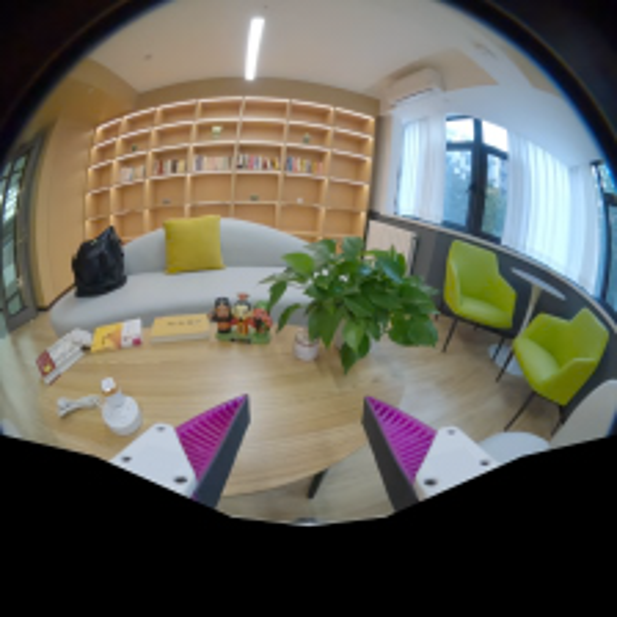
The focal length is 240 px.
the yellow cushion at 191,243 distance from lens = 1.4 metres
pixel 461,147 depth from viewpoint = 2.0 metres
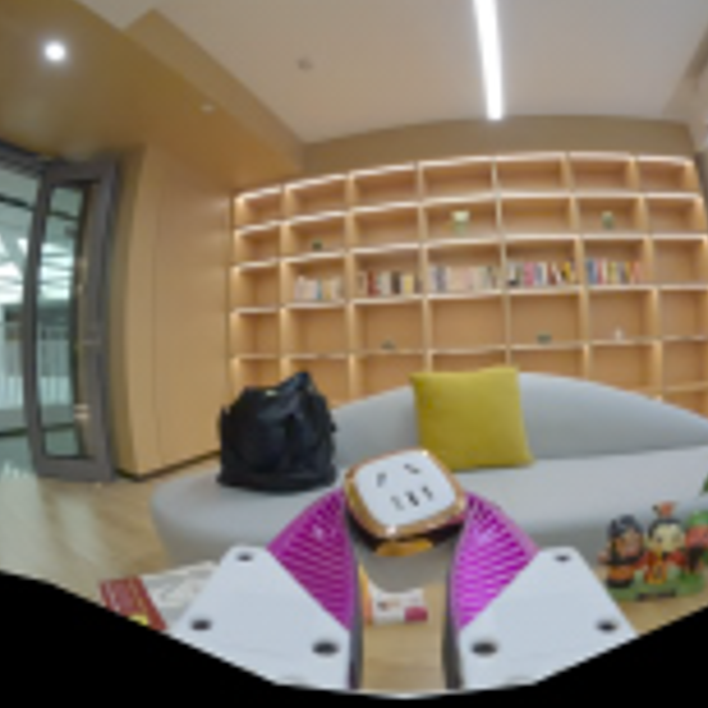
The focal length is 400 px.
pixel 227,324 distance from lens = 3.1 metres
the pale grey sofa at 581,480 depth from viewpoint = 1.0 metres
